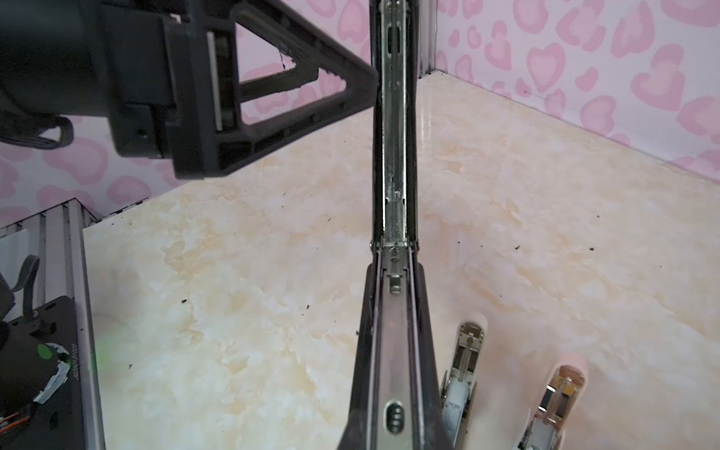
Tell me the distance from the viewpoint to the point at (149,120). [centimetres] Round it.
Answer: 12 cm
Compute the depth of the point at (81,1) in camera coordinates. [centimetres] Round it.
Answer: 11 cm
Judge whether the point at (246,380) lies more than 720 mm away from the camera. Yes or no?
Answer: no
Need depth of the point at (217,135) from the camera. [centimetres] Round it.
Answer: 12 cm
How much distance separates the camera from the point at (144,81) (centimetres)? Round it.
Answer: 12 cm
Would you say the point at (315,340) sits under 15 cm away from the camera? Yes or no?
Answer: no
